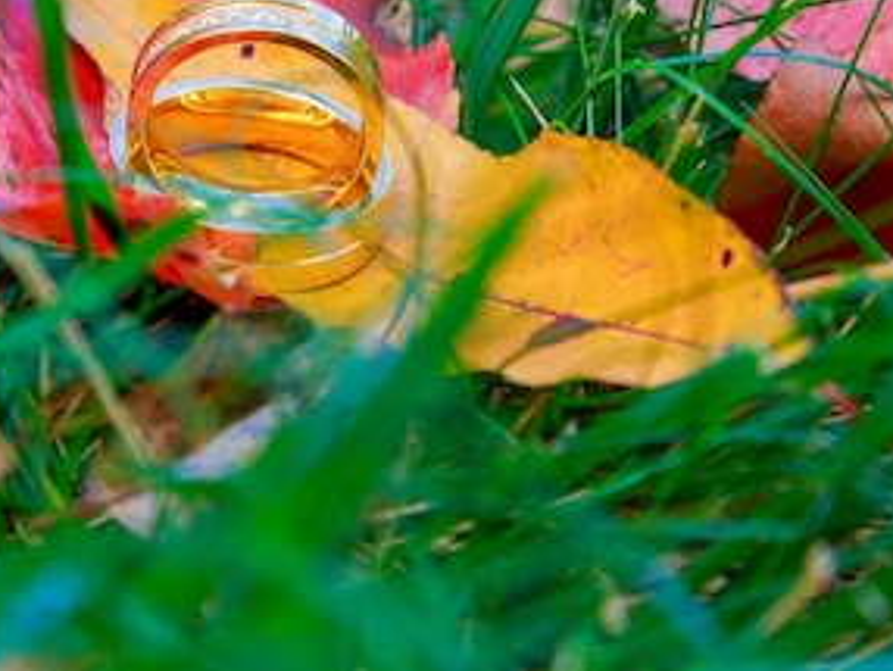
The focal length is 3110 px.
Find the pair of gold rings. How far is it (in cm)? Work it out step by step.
Position in the image: (260, 123)
Edge pixels: (167, 20), (370, 251)
Apparent size = sqrt((370 - 167)^2 + (251 - 20)^2) = 308 px
True size ≈ 2.5 cm
Depth = focal length * true size / apparent size = 3110 * 2.5 / 308 = 25.2 cm
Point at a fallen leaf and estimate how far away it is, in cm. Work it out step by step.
Position in the image: (551, 216)
Edge pixels: (70, 29), (782, 354)
Apparent size = sqrt((782 - 70)^2 + (354 - 29)^2) = 783 px
True size ≈ 5.8 cm
Depth = focal length * true size / apparent size = 3110 * 5.8 / 783 = 23.0 cm
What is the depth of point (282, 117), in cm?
25.5
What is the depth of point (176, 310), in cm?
24.0
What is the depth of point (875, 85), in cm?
24.9
